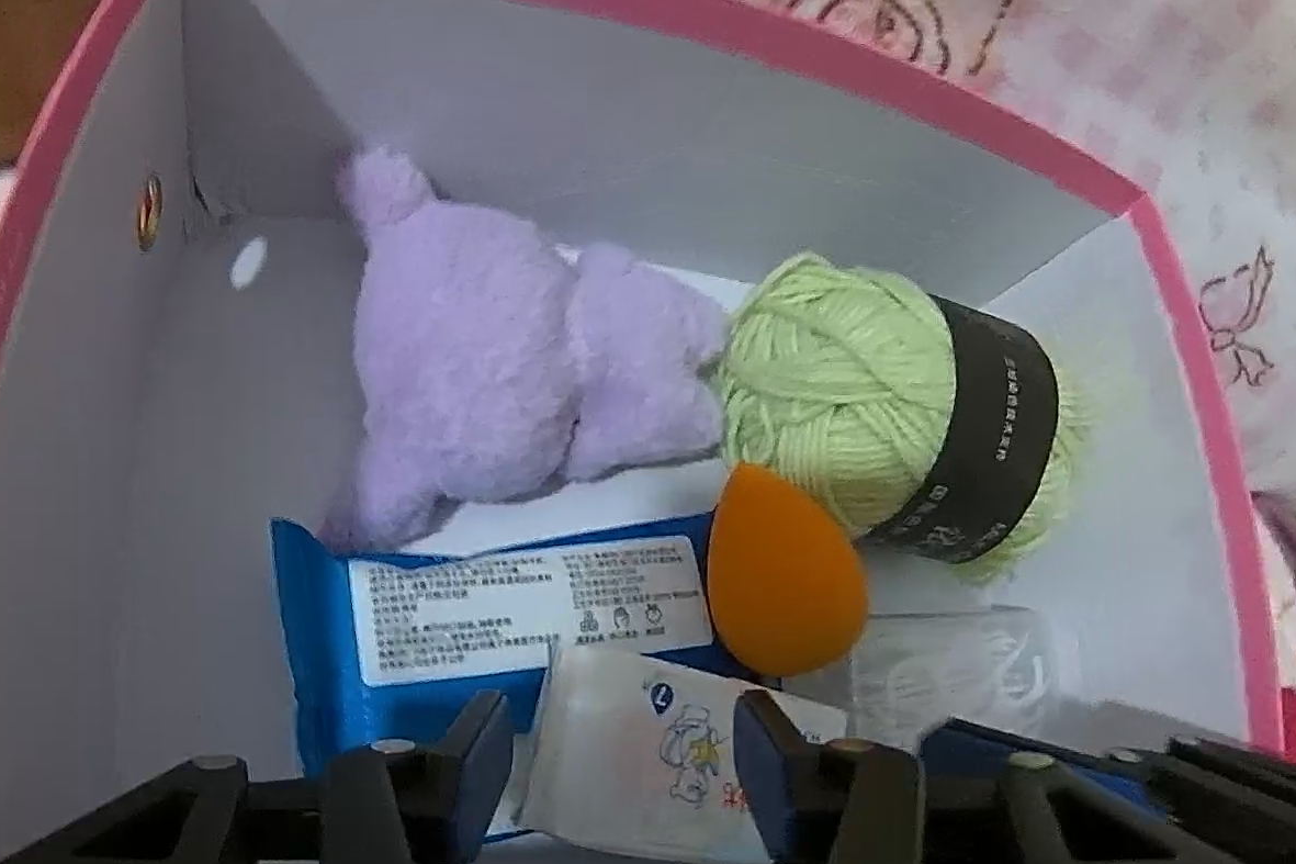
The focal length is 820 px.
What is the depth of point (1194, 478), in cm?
19.8
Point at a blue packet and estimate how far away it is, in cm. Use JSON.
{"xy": [394, 640], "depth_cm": 17.0}
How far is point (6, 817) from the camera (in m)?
0.092
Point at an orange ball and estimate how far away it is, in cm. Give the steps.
Location: (784, 571)
Edges: (786, 481), (786, 675)
Span in the image = 675 - 481 = 194 px
Physical span ~ 4.8 cm
Depth = focal length * physical span / span in the image = 820 * 4.8 / 194 = 20.3 cm
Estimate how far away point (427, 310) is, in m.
0.184
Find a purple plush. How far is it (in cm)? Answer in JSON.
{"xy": [516, 368], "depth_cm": 18.9}
